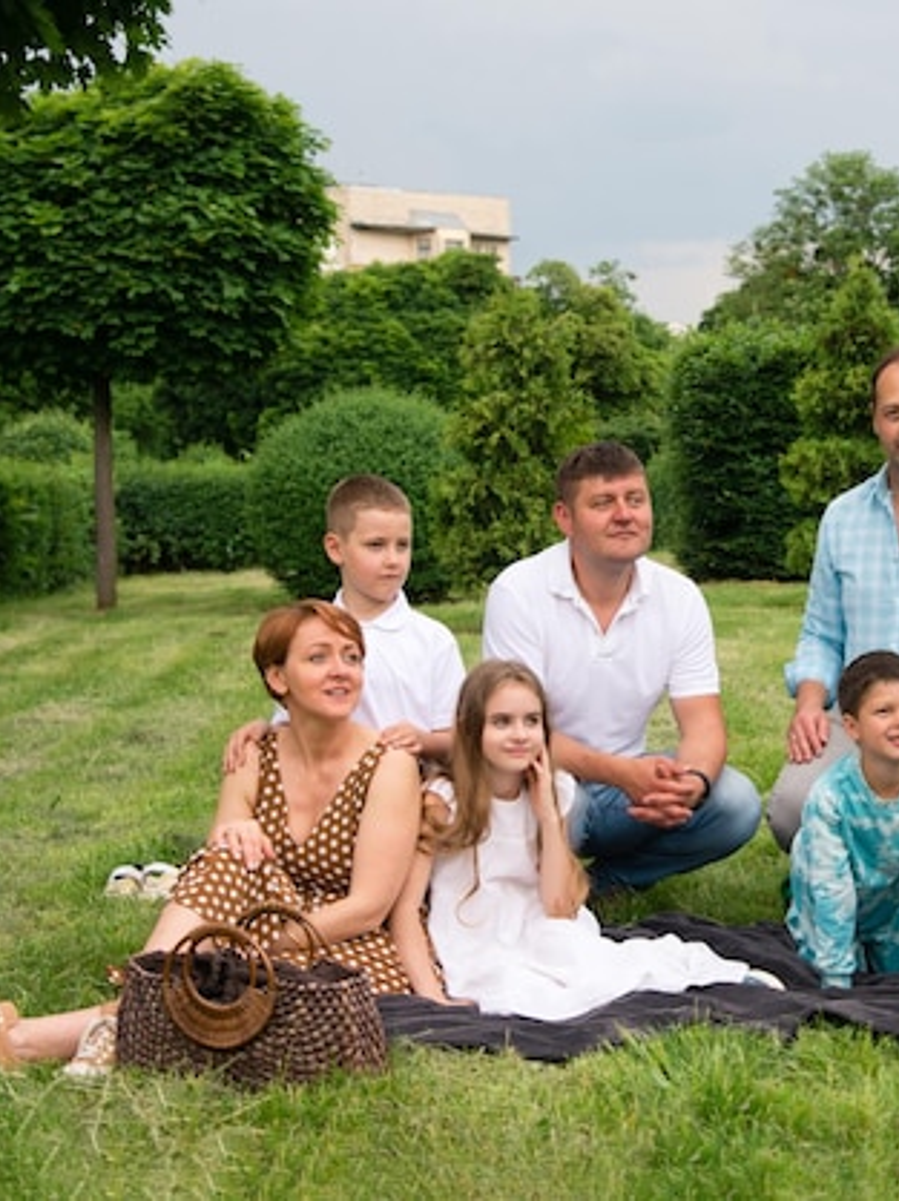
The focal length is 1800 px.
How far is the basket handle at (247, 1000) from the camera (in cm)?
385.9
